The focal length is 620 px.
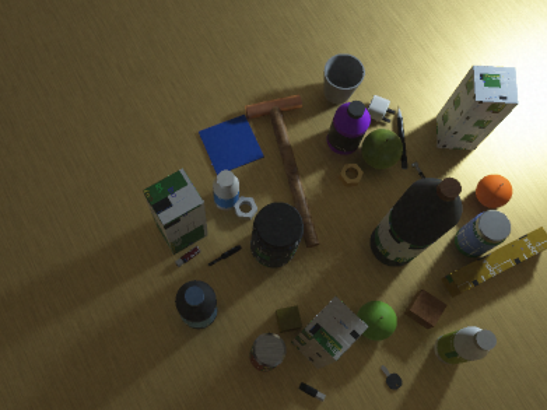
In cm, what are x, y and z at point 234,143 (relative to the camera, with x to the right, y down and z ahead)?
(-7.7, -12.1, 121.0)

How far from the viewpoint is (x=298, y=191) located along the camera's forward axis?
116.6 centimetres

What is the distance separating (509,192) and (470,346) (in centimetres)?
32.6

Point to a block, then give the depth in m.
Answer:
(425, 309), 1.099 m

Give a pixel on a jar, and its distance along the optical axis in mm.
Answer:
[483,232], 1070 mm

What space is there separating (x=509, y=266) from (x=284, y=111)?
1.650 feet

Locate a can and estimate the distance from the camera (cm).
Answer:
[267, 351], 96.4 cm

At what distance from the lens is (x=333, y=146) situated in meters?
1.205

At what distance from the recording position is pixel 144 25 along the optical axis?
1.284 metres

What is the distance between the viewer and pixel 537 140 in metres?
1.261

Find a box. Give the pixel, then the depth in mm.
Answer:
(497,262), 1127 mm

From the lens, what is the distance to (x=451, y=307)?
1.144 metres

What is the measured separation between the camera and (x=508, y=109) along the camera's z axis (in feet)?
3.544

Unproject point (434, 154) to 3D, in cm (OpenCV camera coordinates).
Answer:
(31.3, -9.8, 123.6)

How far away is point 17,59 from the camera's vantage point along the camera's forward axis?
1.240 metres

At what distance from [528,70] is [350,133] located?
444mm

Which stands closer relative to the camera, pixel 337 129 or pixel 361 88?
pixel 337 129

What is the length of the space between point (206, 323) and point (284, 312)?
13.8 cm

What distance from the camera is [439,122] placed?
1.235 metres
